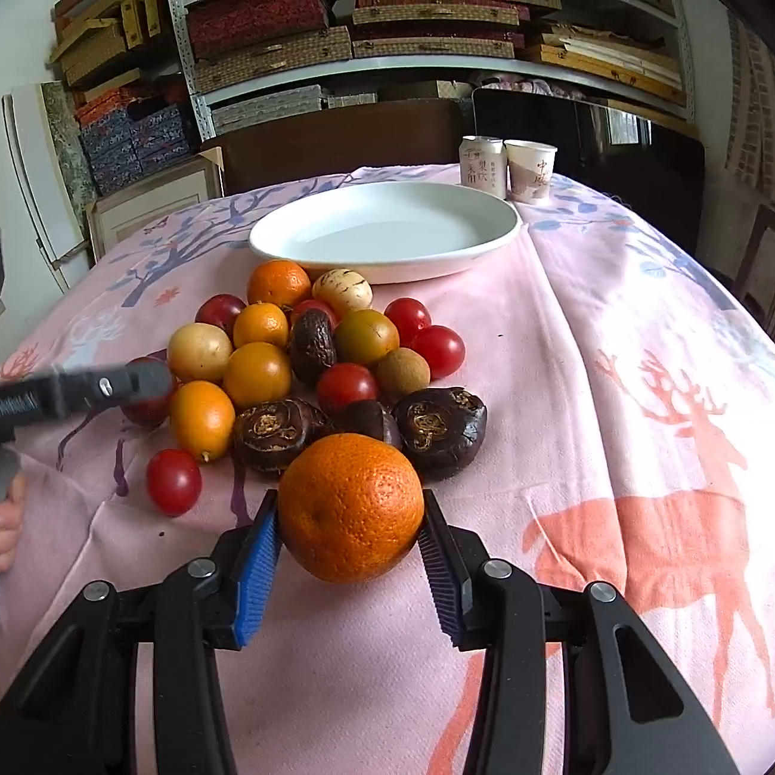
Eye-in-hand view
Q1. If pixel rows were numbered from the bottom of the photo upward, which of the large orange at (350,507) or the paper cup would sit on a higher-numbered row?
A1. the paper cup

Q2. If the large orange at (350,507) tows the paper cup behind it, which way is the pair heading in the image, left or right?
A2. left

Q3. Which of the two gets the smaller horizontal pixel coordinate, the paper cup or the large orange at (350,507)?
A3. the large orange

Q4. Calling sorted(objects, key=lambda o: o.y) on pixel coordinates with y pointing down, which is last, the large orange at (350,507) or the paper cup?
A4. the large orange

